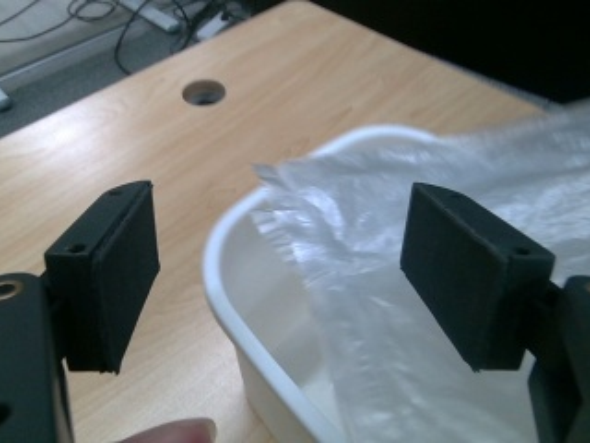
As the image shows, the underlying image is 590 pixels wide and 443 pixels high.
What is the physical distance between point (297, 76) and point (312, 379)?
343mm

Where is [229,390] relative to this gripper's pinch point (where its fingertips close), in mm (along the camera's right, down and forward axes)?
(-37, 115, 149)

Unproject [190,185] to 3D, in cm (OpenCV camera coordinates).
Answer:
(-9.6, -3.3, 35.9)

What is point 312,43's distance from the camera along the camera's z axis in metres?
0.519

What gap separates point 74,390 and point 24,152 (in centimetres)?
24.8

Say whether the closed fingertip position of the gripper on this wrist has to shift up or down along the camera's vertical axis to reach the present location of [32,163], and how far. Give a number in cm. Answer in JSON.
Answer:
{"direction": "up", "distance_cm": 5.1}

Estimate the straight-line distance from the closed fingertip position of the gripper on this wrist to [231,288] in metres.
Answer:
0.058

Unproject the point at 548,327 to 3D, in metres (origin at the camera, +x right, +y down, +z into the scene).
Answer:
(0.044, 0.019, 0.074)

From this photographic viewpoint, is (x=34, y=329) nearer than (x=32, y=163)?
Yes

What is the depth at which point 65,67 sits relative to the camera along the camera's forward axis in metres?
1.479

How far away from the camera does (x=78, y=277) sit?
6.9 centimetres

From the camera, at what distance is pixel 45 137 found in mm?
383

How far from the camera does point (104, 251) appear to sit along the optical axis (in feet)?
0.235

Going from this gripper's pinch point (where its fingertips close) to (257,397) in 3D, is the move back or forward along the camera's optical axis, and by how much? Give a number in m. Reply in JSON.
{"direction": "forward", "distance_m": 0.106}

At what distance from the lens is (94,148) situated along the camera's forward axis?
379mm

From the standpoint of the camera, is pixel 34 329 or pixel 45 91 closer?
pixel 34 329

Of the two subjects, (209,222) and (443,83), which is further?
(443,83)

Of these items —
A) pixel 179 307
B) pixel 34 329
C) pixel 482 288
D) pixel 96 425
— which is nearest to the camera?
pixel 34 329

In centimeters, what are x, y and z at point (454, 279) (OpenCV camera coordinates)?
(3.5, 1.3, 9.2)

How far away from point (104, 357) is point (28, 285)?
0.020 meters

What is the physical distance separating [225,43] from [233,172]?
0.230 meters

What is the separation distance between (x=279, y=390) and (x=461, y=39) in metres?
1.054

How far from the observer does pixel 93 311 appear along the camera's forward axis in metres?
0.071

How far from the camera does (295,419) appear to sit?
111 mm

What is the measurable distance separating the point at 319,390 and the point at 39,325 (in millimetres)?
231

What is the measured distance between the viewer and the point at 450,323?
9.2 centimetres

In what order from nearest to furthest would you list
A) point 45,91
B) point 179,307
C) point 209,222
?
point 179,307 < point 209,222 < point 45,91
